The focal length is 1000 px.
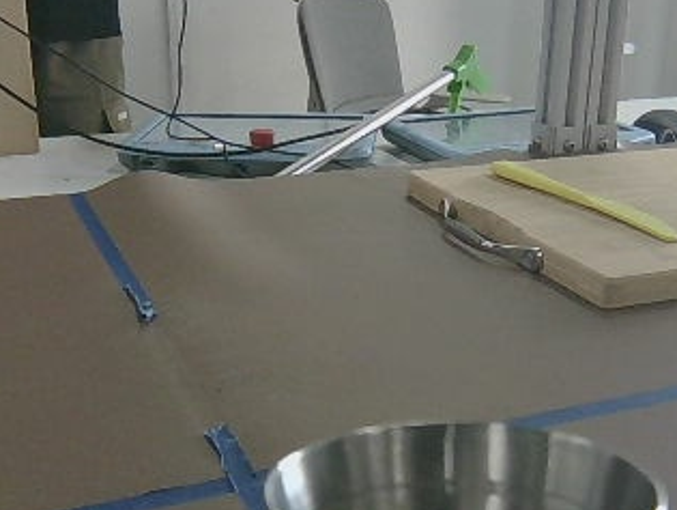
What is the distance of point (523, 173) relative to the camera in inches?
25.87

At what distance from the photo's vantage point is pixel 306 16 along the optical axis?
2081 mm

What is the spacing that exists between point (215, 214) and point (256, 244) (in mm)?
68

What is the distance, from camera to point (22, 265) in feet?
1.82

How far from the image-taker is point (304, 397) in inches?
15.99

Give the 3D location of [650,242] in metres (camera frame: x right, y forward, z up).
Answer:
(0.172, 0.546, 0.007)

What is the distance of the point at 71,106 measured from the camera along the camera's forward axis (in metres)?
1.62

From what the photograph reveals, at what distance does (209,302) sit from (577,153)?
0.39 metres

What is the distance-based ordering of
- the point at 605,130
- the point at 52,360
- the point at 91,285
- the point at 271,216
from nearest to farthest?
the point at 52,360
the point at 91,285
the point at 271,216
the point at 605,130

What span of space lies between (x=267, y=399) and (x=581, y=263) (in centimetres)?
19.6

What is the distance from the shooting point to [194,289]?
523mm

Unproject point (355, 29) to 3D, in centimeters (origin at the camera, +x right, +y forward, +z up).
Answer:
(3.9, 223.8, 49.8)

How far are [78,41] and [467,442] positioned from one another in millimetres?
1498

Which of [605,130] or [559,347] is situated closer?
[559,347]

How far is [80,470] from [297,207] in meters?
0.34

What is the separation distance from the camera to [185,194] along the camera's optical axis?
68.3 centimetres

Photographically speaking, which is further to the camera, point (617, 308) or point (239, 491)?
point (617, 308)

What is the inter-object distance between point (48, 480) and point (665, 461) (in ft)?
0.72

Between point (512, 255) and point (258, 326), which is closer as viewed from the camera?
point (258, 326)

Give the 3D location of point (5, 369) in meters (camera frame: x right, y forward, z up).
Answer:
(-0.142, 0.430, -0.049)

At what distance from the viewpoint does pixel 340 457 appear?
213 mm

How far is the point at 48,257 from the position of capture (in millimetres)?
570

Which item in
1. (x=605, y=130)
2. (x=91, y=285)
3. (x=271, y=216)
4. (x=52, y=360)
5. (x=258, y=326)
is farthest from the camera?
(x=605, y=130)
